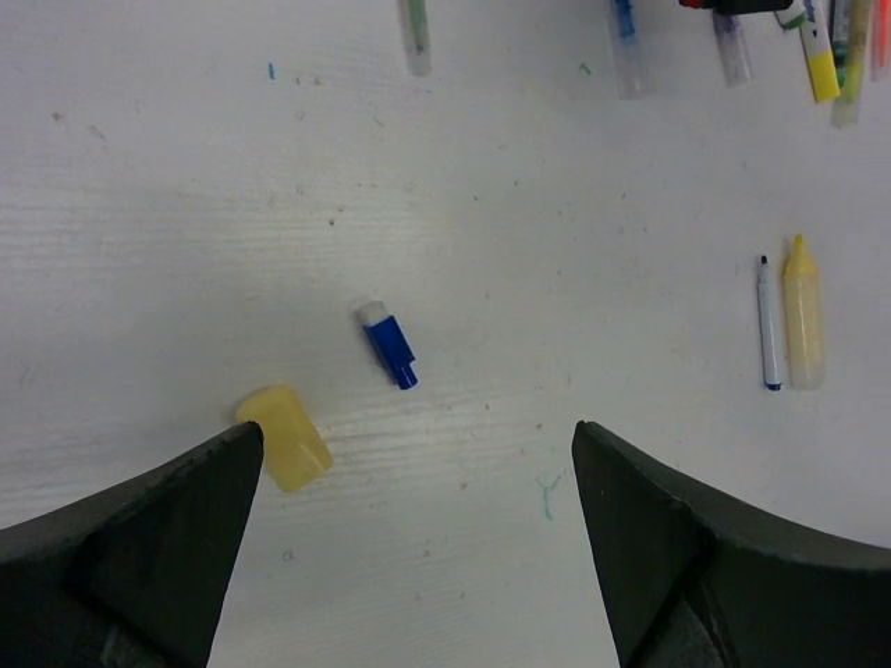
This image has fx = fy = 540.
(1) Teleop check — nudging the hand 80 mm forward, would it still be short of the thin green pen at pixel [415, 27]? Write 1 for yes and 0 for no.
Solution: 1
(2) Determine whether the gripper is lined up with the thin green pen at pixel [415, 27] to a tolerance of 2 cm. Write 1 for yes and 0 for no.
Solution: 0
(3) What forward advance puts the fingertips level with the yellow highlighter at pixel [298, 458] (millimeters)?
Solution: 28 mm along the approach axis.
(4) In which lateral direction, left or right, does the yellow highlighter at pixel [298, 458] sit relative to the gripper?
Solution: That's left.
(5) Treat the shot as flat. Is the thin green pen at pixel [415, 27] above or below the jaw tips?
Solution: In the shot, the thin green pen at pixel [415, 27] is above the jaw tips.
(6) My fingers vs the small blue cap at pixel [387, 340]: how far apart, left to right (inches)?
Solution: Roughly 0.8 in to the left.
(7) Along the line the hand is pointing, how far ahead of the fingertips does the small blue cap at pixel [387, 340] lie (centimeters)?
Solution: Around 7.4 cm to go.
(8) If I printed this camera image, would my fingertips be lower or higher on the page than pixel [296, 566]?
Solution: In the camera image, the fingertips appear higher than pixel [296, 566].
